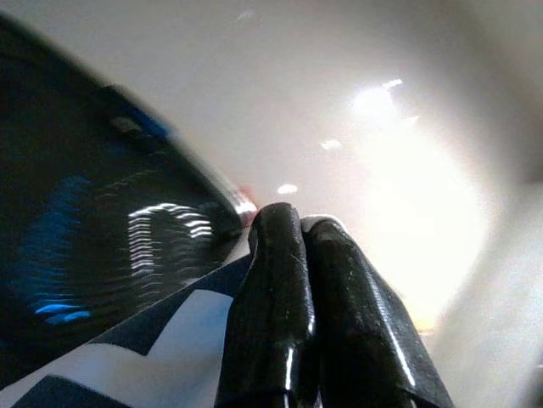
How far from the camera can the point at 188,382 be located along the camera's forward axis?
0.258 ft

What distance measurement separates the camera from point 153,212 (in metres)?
0.533

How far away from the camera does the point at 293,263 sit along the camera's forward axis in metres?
0.065

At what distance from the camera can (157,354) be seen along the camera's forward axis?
3.24 inches

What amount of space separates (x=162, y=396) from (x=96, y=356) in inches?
0.82

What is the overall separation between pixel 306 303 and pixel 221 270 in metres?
0.051

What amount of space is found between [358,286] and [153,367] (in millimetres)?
53

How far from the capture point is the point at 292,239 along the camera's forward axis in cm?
7.2

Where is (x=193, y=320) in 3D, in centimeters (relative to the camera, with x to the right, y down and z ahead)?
(-2.0, 3.2, 8.9)

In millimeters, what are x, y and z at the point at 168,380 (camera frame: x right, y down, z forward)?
(-24, 42, 78)

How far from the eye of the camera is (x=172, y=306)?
9.4cm

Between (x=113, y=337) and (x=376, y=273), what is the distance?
0.069m

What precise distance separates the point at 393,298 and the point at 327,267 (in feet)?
0.043

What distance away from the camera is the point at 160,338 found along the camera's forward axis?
0.085 m

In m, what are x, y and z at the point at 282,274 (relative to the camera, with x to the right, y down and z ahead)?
(0.002, 0.014, 0.063)

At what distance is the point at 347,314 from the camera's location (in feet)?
0.190

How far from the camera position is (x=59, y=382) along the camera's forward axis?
80 millimetres
